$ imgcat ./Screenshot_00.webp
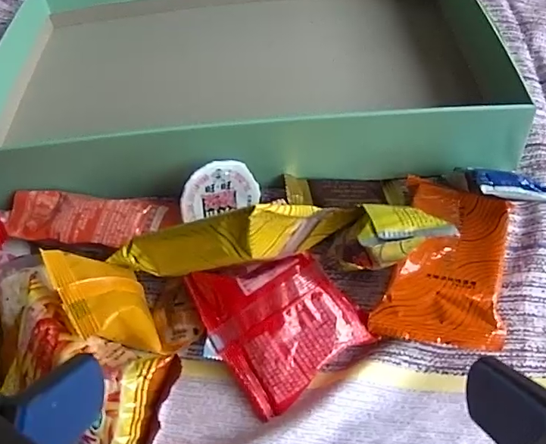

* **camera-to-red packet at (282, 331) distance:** 26.9 centimetres
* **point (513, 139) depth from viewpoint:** 32.8 centimetres
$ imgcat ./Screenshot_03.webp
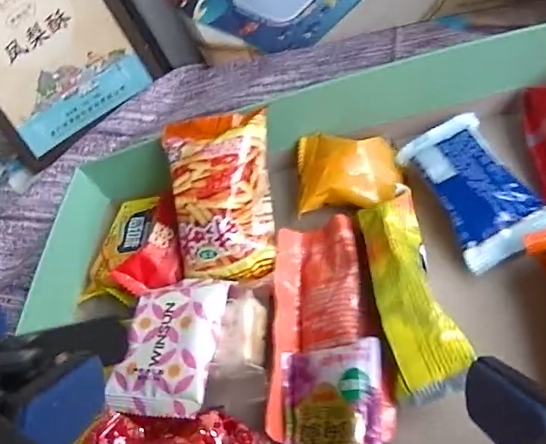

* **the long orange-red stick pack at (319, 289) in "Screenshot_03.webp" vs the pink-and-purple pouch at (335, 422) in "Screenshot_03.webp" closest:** the pink-and-purple pouch
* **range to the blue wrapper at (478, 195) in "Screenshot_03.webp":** 27.2 centimetres
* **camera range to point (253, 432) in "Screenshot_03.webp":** 24.9 centimetres
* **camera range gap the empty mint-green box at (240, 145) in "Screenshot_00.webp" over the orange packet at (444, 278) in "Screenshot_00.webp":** 5.0 centimetres
